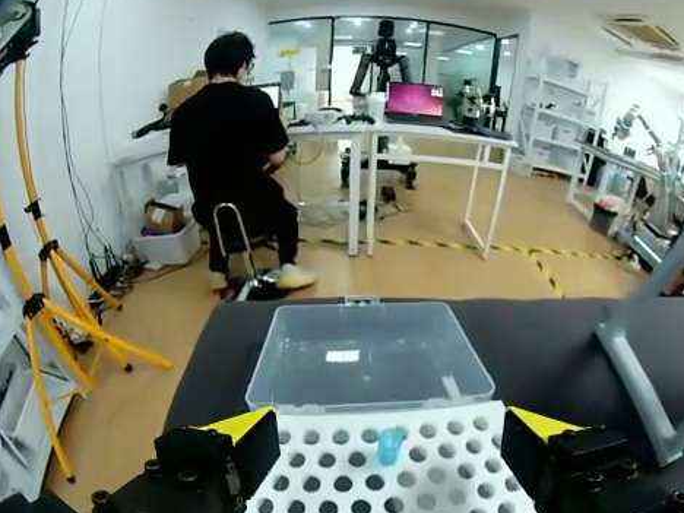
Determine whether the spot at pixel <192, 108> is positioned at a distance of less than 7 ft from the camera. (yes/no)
Yes
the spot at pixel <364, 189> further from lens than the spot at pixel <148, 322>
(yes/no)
Yes
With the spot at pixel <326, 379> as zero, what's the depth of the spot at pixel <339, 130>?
About 3.9 ft
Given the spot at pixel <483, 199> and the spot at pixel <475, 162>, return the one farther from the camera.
The spot at pixel <483, 199>
